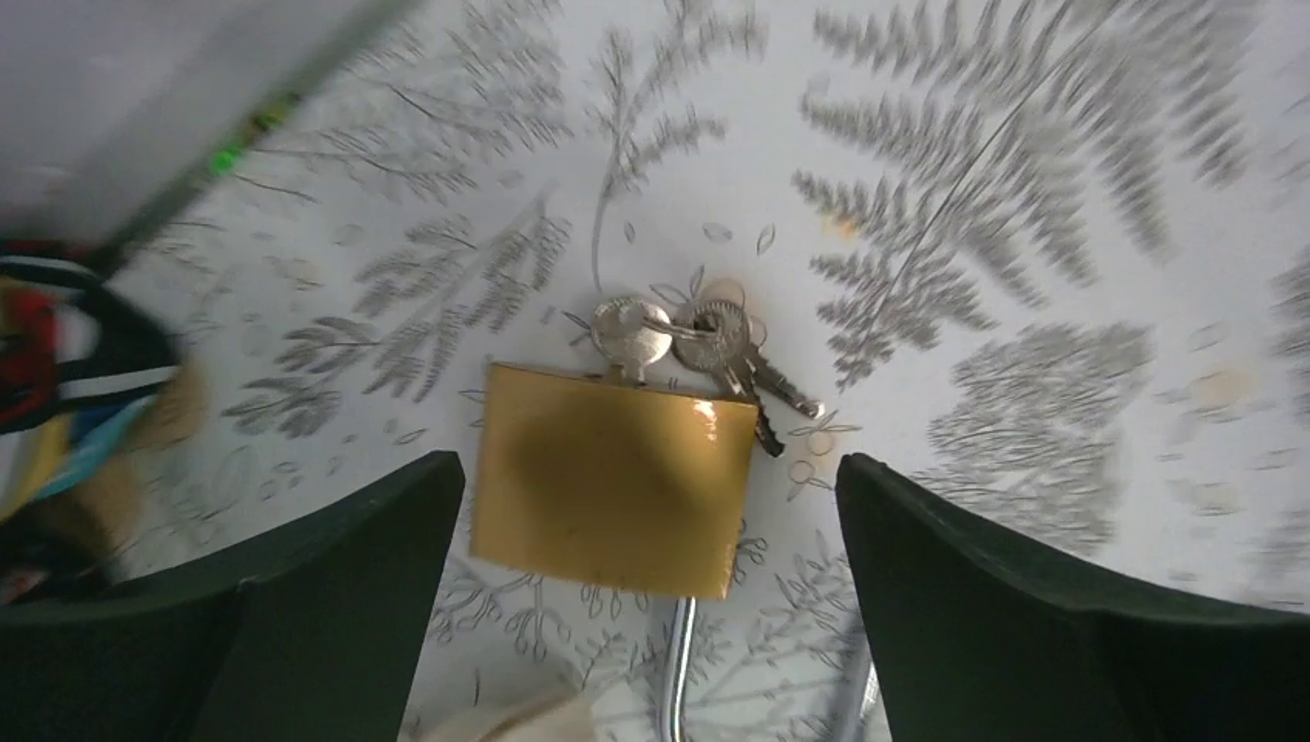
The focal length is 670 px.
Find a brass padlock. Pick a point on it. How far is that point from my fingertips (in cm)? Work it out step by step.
Where the fingertips would meet: at (648, 462), depth ~ 14.9 cm
Brass padlock: at (612, 479), depth ~ 17.1 cm
Ahead = object depth - fingertip depth = 17.1 - 14.9 = 2.2 cm
Right of the fingertips ~ -1.0 cm
Down from the fingertips ~ 0.7 cm
Straight-line distance = sqrt(ahead**2 + right**2 + down**2) = sqrt(2.2**2 + (-1.0)**2 + 0.7**2) = 2.5 cm
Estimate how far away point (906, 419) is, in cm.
17.4
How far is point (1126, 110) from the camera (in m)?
0.162
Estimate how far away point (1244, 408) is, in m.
0.167
